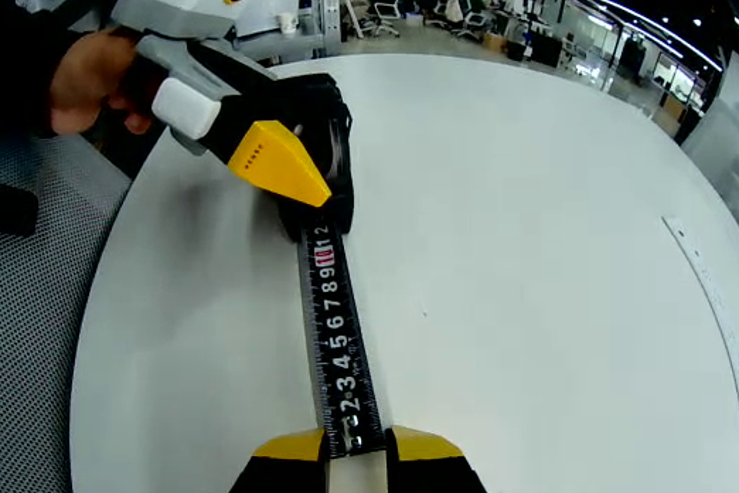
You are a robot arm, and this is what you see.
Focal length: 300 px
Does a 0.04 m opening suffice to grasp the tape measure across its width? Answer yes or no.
yes

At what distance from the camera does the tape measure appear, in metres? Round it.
about 0.13 m

